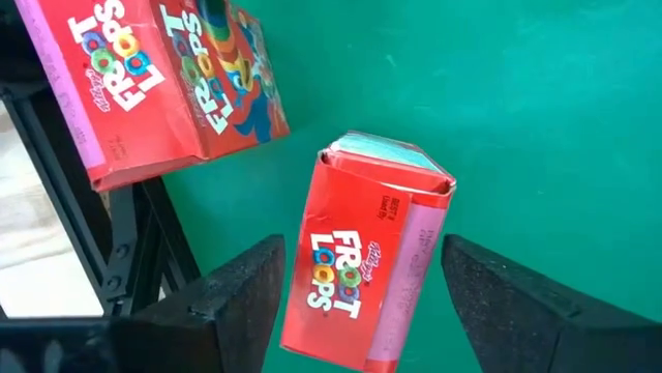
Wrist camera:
The red cereal box at (383, 190) lies at roughly 0.097 meters from the camera.
Lining my fingers up with the red cereal box at (383, 190) takes a sideways move of 0.004 meters to the right.
For the fingers to point right at the red cereal box at (383, 190), the wrist-cam view says move up.
